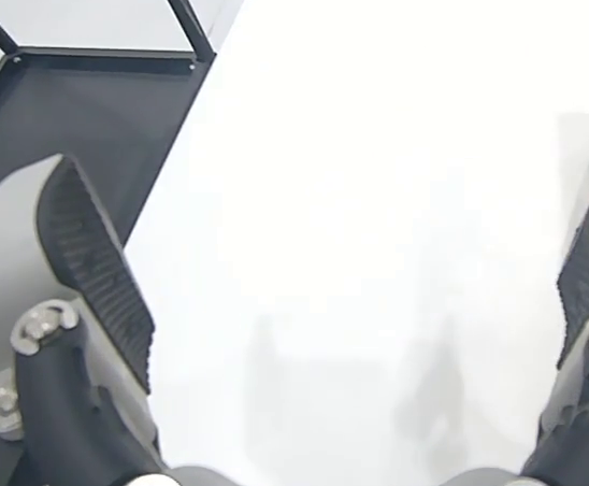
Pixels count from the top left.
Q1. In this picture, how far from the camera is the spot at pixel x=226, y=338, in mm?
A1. 333 millimetres.

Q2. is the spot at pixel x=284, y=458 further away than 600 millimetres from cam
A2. No.

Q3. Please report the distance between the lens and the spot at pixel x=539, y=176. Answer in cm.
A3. 33 centimetres.

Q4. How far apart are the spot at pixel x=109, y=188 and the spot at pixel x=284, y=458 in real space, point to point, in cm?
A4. 49 centimetres.

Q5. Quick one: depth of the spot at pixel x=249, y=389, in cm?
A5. 32 centimetres.

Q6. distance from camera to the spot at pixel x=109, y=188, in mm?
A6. 686 millimetres.

